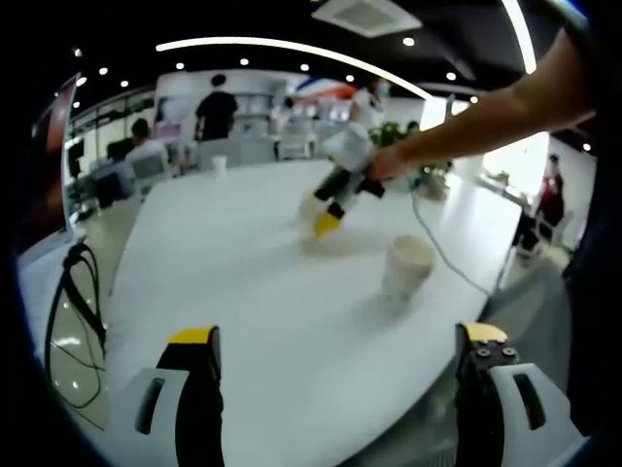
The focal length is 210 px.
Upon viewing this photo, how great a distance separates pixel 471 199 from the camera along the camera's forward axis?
43.79 inches

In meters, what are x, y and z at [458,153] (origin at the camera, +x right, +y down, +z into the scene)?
(0.219, -0.149, 0.286)

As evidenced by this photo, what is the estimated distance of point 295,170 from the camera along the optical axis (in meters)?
1.096

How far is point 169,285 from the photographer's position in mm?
292

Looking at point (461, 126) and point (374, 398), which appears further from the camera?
point (461, 126)

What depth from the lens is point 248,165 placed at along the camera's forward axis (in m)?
1.156

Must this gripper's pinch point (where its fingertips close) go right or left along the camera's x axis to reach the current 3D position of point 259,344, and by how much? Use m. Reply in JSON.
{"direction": "left", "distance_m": 0.094}

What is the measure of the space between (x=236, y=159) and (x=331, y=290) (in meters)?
1.105

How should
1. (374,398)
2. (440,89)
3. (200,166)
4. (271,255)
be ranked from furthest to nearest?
(440,89), (200,166), (271,255), (374,398)

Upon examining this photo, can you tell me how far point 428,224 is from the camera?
649 millimetres

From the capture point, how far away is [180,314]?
0.817ft

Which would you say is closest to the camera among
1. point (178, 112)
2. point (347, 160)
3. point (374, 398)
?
point (374, 398)

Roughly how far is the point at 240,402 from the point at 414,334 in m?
0.260

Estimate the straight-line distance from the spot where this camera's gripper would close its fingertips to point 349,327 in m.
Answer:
0.181

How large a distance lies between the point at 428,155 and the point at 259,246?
39.1cm

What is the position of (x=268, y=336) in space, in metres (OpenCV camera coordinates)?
(-0.086, 0.133, 0.256)

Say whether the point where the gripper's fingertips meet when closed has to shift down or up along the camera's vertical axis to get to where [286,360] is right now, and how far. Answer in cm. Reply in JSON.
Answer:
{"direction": "down", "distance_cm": 10.2}

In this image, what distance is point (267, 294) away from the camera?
0.323m

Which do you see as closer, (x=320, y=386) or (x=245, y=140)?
(x=320, y=386)

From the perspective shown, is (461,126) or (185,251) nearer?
(461,126)

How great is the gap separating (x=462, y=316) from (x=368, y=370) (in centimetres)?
21.0

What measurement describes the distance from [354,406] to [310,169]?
44.36 inches

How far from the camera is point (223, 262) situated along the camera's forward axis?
375 mm

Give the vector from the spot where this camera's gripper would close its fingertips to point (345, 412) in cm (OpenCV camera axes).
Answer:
(1.9, 14.3, 4.9)

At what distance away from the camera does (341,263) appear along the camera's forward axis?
0.419m

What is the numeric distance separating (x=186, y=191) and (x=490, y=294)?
3.616 feet

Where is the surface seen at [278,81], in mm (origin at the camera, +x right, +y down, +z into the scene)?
(-1525, -4596, 4583)
